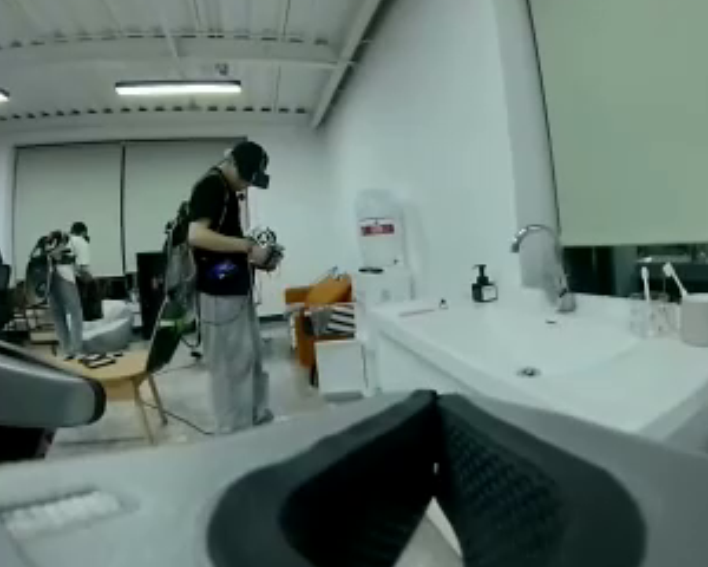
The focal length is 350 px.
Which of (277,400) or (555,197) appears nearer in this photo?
(555,197)

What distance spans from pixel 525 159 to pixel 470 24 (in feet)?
2.301

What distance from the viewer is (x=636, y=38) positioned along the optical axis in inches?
27.49

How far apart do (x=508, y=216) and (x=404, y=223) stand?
3.381 feet

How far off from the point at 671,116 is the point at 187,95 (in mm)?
4884

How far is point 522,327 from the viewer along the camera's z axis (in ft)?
3.124

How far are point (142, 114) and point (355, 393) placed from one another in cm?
455.5

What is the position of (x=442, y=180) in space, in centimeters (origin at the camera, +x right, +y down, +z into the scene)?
(43.0, -50.4, 166.6)

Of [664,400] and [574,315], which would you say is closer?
[664,400]

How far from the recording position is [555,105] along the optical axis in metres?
1.087

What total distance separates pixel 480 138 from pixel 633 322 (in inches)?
38.22

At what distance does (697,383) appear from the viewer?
1.211 feet

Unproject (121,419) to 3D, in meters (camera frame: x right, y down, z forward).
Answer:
(-1.569, 0.937, 2.277)

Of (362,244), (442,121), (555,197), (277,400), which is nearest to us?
(555,197)

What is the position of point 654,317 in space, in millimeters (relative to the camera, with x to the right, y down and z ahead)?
(638, 101, 610)

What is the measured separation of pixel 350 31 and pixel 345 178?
149.5cm

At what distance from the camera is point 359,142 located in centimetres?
306.5

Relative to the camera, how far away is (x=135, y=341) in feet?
13.740

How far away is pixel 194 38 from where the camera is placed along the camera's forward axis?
2.694 metres

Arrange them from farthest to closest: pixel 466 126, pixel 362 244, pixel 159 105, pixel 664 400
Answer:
pixel 159 105, pixel 362 244, pixel 466 126, pixel 664 400

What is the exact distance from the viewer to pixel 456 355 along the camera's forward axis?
0.701 meters

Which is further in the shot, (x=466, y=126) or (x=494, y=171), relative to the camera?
(x=466, y=126)

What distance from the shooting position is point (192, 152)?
4685 mm
